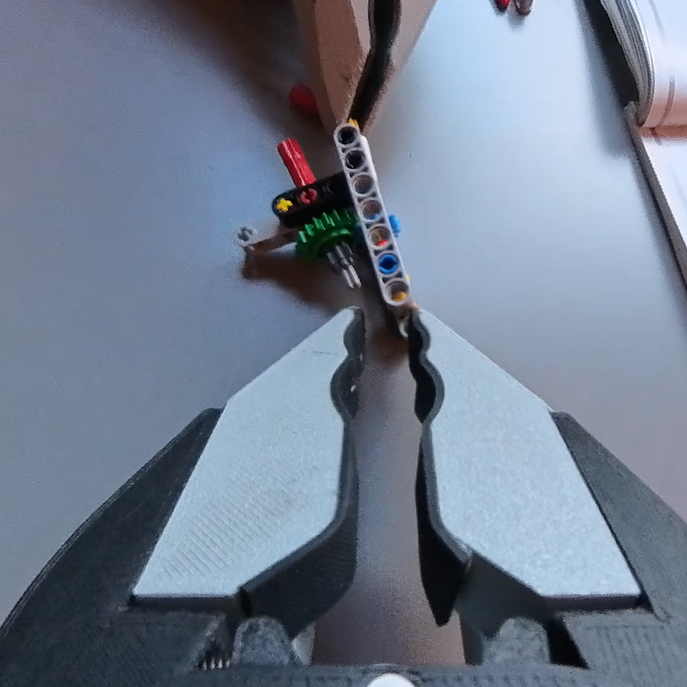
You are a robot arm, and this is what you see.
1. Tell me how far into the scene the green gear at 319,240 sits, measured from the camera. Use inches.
6.1 in
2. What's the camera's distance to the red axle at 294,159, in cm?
16.3 cm
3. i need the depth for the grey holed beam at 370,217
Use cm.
14.7 cm
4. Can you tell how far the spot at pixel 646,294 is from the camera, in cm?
17.5 cm
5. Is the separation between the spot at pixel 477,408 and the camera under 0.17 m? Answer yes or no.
Yes
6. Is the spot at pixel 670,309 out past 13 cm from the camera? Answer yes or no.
Yes
